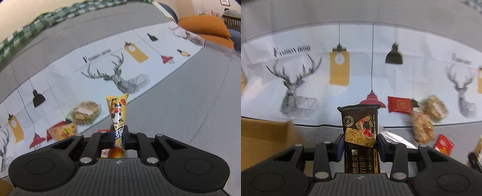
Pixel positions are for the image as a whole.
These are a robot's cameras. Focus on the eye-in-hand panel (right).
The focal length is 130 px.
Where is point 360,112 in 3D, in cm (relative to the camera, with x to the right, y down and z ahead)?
(-0.1, 1.5, 13.3)

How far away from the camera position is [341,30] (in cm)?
33.5

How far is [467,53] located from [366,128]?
20.43 inches

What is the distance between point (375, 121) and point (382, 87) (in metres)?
0.269

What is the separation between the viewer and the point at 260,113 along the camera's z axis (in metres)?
0.322

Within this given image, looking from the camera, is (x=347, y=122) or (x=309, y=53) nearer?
(x=347, y=122)

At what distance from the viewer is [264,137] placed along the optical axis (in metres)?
0.232

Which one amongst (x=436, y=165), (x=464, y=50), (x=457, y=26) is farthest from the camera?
(x=464, y=50)

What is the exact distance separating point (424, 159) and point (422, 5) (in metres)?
0.424

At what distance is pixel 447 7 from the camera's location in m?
0.296

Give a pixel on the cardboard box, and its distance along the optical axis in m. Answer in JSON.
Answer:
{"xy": [255, 139], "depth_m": 0.242}

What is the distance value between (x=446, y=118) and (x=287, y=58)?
1.793ft

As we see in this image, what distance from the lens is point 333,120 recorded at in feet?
1.092

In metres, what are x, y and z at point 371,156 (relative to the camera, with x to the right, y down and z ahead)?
(0.010, 0.059, 0.127)

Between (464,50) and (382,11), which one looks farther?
(464,50)

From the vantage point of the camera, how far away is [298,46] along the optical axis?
0.346 meters

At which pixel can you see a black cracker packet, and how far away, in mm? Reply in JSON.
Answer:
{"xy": [360, 128], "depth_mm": 131}

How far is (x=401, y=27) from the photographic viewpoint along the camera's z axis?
0.337 m

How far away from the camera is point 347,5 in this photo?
0.969ft
